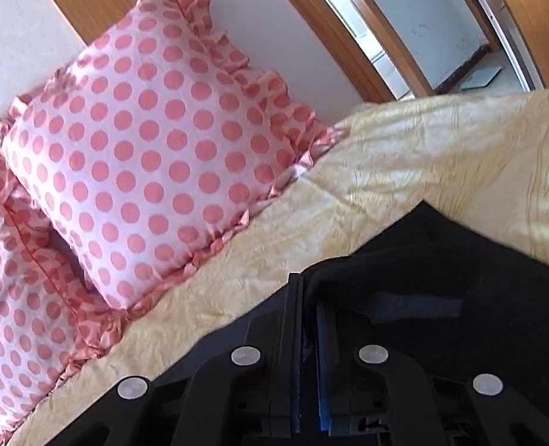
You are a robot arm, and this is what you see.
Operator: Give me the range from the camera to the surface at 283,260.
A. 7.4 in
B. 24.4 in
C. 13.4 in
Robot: C
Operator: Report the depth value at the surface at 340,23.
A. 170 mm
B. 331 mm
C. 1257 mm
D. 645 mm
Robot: D
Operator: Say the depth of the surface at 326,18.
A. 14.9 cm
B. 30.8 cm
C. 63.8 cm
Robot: C
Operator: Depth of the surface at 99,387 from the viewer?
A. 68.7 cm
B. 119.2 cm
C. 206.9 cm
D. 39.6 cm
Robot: D
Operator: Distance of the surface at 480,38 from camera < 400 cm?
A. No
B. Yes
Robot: B
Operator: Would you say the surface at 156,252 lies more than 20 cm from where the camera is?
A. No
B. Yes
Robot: B
